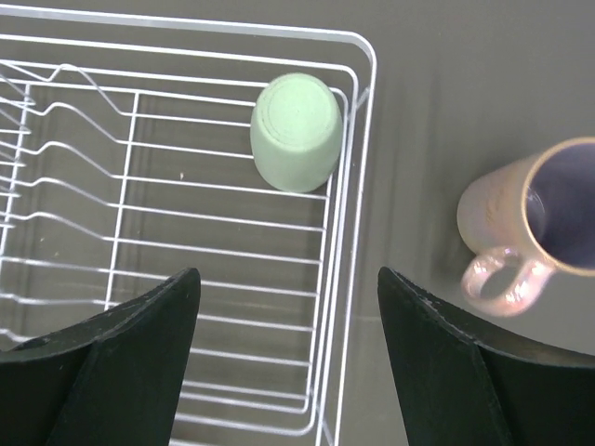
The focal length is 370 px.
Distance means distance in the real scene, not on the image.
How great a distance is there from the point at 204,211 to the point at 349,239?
14.0 cm

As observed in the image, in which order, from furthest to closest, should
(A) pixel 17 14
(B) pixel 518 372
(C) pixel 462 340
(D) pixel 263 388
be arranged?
(D) pixel 263 388 → (A) pixel 17 14 → (C) pixel 462 340 → (B) pixel 518 372

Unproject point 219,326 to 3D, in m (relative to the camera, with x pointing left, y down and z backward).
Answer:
(0.073, 0.095, -0.345)

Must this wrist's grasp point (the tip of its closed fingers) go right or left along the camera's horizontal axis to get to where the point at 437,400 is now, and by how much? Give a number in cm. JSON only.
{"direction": "right", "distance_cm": 3.8}

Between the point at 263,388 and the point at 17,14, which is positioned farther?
the point at 263,388

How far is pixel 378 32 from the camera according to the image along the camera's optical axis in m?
0.353

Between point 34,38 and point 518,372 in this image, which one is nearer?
point 518,372

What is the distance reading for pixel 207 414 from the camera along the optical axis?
1.125 feet

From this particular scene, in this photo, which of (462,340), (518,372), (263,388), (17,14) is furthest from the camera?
(263,388)

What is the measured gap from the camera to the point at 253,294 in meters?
0.344

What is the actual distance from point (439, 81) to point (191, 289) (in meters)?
0.319

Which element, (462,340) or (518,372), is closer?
(518,372)

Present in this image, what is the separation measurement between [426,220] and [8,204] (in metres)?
0.409

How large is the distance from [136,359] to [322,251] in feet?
0.859

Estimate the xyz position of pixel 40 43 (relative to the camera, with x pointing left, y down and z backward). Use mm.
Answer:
(262, -187, -368)

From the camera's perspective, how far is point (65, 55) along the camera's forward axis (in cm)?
36.6

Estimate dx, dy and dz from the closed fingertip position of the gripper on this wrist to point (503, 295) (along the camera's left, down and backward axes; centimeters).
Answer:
(-14.5, 2.8, -9.9)

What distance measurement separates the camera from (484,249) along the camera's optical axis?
0.986ft

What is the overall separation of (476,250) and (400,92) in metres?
0.164

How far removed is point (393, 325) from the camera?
4.98 inches

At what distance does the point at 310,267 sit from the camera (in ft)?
1.124

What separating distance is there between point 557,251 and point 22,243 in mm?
491

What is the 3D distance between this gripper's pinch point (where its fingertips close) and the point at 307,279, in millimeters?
196

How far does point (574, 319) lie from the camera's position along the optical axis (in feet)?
1.084

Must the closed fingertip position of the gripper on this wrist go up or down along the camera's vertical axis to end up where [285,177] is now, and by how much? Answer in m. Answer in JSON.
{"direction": "up", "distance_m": 0.058}

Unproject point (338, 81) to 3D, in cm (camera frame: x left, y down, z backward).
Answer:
(-4.0, -14.0, -35.2)

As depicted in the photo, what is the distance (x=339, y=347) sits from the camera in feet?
1.109
